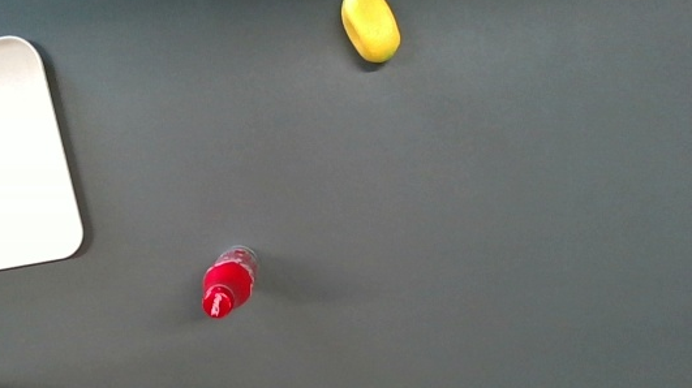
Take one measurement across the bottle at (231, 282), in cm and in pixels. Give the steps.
Physical span ≈ 5.4 cm
Opposite edges: (203, 277), (253, 287)
Span in the image = sqrt((253 - 203)^2 + (287 - 277)^2) = 51 px
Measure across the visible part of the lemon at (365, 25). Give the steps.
Physical span ≈ 5.3 cm
Opposite edges: (347, 35), (392, 12)
Span in the image = sqrt((392 - 347)^2 + (35 - 12)^2) = 51 px
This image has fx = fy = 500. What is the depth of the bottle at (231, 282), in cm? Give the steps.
Depth = focal length * physical span / span in the image = 500 * 5.4 / 51 = 52.9 cm
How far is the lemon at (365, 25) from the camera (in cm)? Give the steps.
Depth = focal length * physical span / span in the image = 500 * 5.3 / 51 = 52.0 cm
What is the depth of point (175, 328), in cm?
64.6
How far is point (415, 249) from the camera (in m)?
0.624
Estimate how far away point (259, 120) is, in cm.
59.8
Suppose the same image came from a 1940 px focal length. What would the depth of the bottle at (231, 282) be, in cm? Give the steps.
Depth = focal length * physical span / span in the image = 1940 * 5.4 / 51 = 205.4 cm
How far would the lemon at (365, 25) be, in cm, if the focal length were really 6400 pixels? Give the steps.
Depth = focal length * physical span / span in the image = 6400 * 5.3 / 51 = 665.1 cm
